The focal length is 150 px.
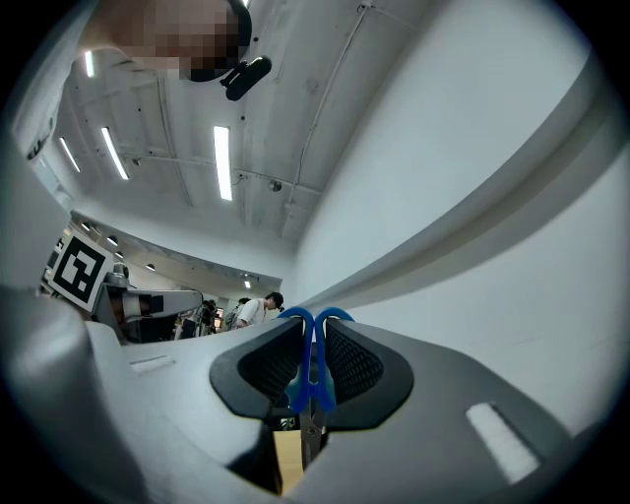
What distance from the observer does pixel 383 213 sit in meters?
0.697

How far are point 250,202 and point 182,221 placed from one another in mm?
1893

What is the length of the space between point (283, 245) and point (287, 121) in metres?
2.492

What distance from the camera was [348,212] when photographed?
111.0 cm

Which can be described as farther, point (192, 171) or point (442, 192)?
point (192, 171)

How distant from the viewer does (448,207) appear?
14.30 inches

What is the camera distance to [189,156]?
1.976 m

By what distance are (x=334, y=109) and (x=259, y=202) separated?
2.092m

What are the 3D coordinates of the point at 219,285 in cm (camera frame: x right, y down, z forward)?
(-353.6, 141.4, 477.1)

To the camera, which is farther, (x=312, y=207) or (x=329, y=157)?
(x=312, y=207)

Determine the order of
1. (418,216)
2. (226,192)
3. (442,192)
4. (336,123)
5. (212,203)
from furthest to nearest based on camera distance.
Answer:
(212,203) → (226,192) → (336,123) → (418,216) → (442,192)

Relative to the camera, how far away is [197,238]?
2.754 metres

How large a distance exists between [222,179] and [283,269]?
6.865 ft

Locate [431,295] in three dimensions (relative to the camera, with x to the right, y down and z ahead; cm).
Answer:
(46.4, 19.5, 49.3)

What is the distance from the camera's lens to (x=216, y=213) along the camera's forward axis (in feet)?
10.394

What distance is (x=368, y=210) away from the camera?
838 mm

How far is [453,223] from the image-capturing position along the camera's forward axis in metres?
0.404
